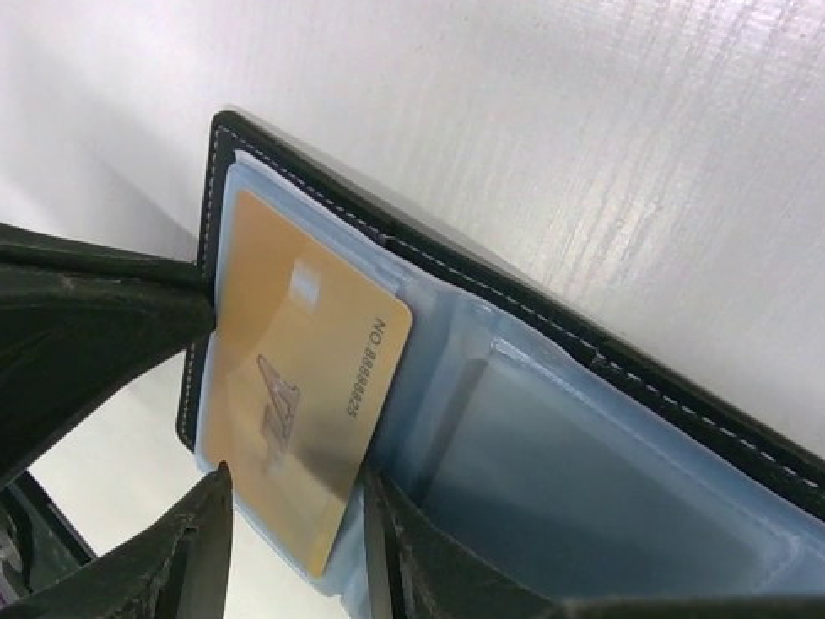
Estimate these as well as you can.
Input: What about the tan-gold credit card at (x=311, y=336), within 5 cm of the jaw tips?
Output: Yes.
